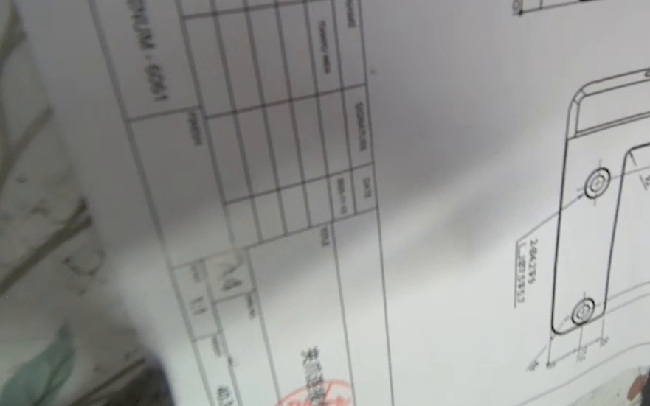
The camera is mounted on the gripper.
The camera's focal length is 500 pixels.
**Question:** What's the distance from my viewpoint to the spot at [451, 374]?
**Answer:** Approx. 135 mm.

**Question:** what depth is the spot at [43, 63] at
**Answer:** Approx. 75 mm.

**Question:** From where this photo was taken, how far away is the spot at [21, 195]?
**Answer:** Approx. 84 mm.

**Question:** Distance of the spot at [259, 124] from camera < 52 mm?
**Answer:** No.

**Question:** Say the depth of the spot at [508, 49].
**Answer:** Approx. 91 mm.

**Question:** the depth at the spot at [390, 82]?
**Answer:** Approx. 89 mm.

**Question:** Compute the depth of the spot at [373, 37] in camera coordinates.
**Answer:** Approx. 84 mm.

